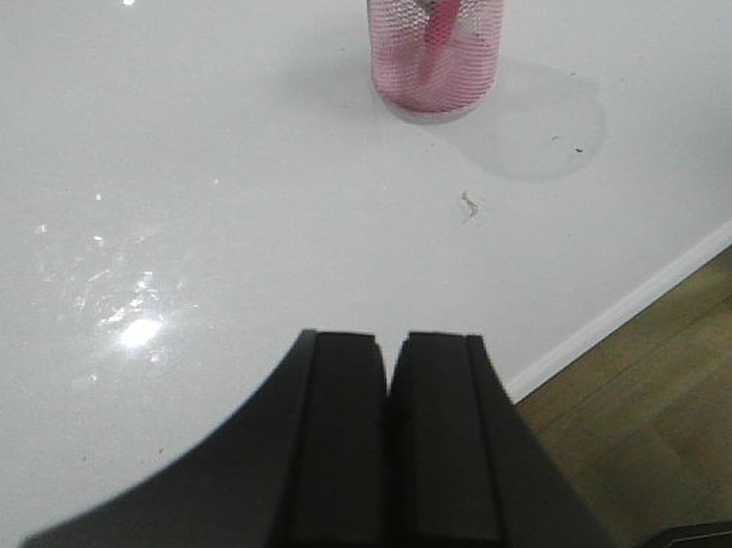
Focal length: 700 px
Is point (695, 496) nearer to the camera than point (607, 209), or the other way round? Answer: Point (607, 209).
I want to know how far point (159, 304) is from the camera. Use millimetres. Answer: 378 mm.
am i right that point (0, 168) is further from camera than point (432, 388) Answer: Yes.
